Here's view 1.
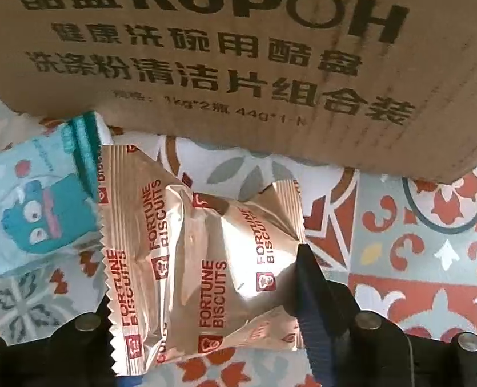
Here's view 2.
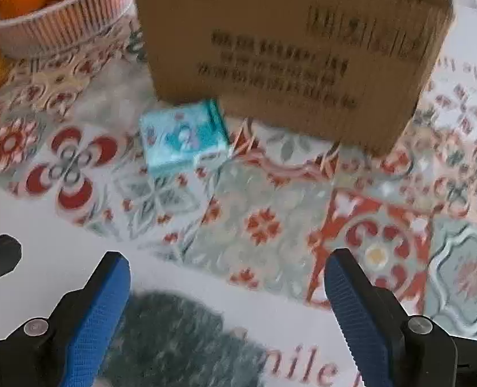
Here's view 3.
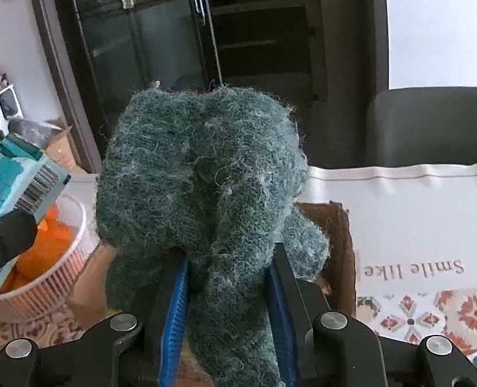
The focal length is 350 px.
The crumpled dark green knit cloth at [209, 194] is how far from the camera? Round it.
approx. 12 centimetres
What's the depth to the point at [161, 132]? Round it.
approx. 13 centimetres
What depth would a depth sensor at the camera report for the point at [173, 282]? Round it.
approx. 10 centimetres
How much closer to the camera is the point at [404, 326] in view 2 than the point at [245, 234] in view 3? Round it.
3 centimetres
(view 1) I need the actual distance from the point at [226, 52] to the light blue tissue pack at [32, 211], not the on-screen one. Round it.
approx. 10 centimetres
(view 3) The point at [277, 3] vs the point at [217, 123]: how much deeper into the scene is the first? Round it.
approx. 281 centimetres
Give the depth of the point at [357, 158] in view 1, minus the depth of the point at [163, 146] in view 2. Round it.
-14 centimetres
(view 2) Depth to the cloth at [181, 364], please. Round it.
approx. 19 centimetres
